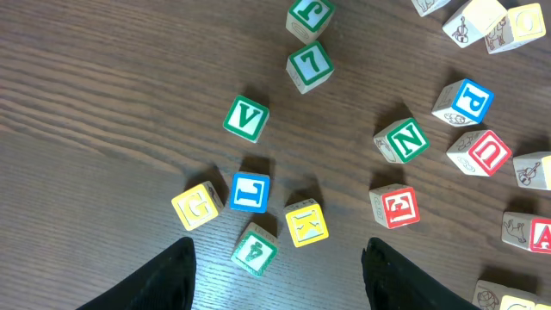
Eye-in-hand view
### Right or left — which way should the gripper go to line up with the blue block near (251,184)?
left

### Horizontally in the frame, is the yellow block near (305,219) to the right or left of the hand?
right

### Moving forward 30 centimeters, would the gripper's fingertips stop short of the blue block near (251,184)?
No.

